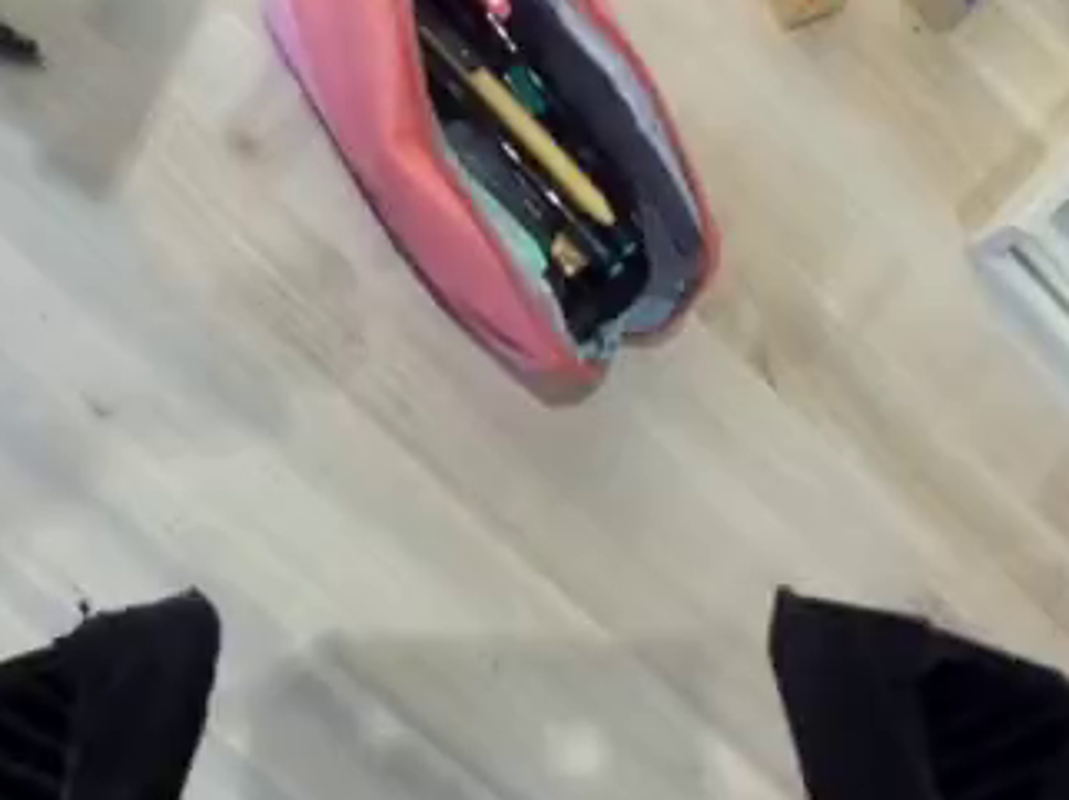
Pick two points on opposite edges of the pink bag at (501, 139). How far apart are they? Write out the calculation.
Actual size ≈ 12.5 cm
Edge pixels: (379, 211), (637, 60)
Size in pixels = √((637 - 379)² + (211 - 60)²) = 299 px
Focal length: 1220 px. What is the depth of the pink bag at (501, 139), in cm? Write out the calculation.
Distance = focal length · actual size / size in pixels = 1220 · 12.5 / 299 = 51.0 cm
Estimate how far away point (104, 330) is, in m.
0.516
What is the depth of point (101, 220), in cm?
51.6
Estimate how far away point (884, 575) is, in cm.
56.9
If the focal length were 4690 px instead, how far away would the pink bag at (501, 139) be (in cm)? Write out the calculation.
Distance = focal length · actual size / size in pixels = 4690 · 12.5 / 299 = 196.1 cm
